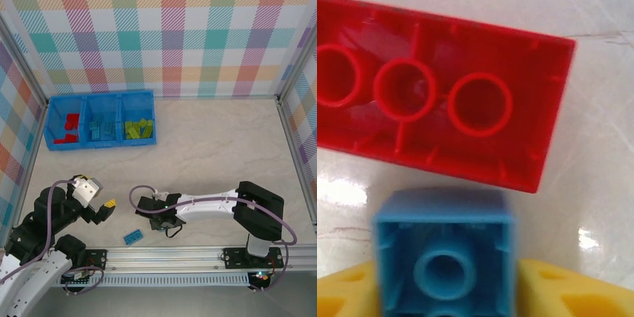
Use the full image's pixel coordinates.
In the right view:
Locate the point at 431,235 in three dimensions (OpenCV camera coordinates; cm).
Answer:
(-1.2, 2.0, 8.5)

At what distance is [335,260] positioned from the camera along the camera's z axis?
9.9cm

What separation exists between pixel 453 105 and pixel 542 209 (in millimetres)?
44

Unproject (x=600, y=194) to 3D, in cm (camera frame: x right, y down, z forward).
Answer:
(3.4, 1.0, 9.3)

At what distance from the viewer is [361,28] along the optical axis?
0.081 meters

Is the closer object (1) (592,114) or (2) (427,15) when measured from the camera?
(2) (427,15)

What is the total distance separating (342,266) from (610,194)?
0.274ft

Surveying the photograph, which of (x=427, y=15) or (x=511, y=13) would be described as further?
(x=511, y=13)

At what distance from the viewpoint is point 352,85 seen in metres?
0.078

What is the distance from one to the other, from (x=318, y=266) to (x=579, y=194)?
0.273ft

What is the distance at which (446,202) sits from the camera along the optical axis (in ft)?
0.266

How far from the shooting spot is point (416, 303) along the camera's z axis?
0.080m

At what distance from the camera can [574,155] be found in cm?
9.1

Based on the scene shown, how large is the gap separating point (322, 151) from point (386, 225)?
0.034 m

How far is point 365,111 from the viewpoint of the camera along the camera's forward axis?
85 millimetres

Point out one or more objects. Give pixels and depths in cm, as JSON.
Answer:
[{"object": "red lego", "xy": [408, 87], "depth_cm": 8.1}, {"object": "small light blue lego", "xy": [443, 272], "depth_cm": 8.1}]

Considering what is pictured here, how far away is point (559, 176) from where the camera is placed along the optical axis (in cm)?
9.2

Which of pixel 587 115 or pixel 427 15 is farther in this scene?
pixel 587 115
